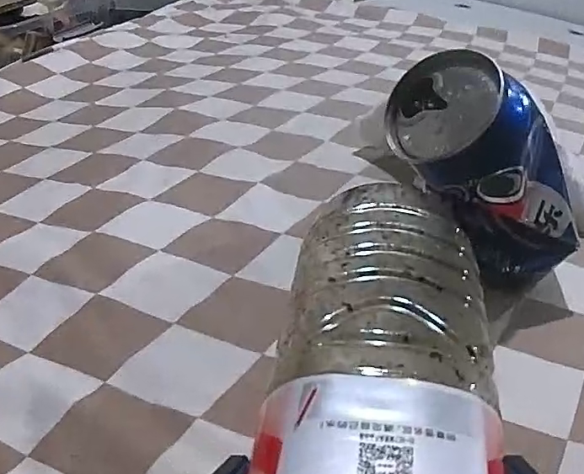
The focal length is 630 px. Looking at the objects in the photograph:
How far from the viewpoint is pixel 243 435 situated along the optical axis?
198mm

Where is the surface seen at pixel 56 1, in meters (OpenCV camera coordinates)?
(-0.380, -0.382, 0.911)

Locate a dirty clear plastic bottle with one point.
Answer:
(387, 384)

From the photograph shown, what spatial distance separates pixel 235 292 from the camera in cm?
26.5

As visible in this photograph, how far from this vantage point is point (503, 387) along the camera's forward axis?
22.0cm

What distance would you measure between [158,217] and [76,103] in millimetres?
206

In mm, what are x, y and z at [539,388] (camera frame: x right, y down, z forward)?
(93, 56, 219)

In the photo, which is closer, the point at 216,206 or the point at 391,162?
the point at 216,206

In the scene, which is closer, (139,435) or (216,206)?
(139,435)

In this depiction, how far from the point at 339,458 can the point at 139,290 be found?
175 mm

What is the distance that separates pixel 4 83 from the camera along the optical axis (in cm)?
48.7

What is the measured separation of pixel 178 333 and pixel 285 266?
6.3cm

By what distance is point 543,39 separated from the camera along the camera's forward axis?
69.8 centimetres

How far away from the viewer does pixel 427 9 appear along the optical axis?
86.7cm

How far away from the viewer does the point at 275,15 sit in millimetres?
712

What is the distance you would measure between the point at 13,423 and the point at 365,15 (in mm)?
667

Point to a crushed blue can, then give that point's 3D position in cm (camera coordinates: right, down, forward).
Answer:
[488,182], at (7.4, -2.2, 23.2)

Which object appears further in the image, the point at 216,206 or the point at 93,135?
the point at 93,135

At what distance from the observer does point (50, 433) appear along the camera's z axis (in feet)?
0.637
